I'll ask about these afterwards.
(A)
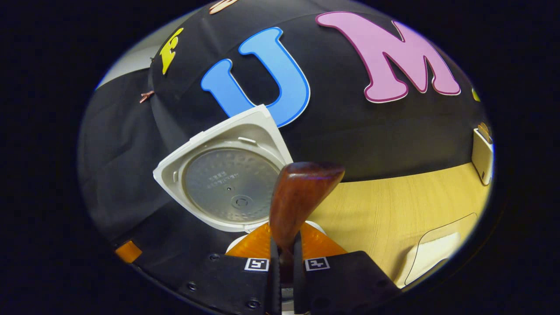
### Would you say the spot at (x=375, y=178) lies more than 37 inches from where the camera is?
no

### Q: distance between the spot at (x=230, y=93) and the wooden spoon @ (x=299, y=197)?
~15.0 inches

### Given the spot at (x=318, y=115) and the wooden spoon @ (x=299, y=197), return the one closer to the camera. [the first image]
the wooden spoon @ (x=299, y=197)

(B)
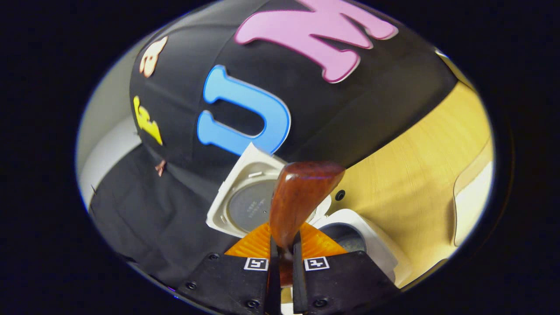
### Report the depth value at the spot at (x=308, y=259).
~2.6 inches

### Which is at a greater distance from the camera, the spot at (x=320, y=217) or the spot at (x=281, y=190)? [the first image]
the spot at (x=320, y=217)

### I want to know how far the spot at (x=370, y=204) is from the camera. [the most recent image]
~15.0 inches

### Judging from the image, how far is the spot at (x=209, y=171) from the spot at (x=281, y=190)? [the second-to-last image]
~6.1 inches

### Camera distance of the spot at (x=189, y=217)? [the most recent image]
~21.1 inches

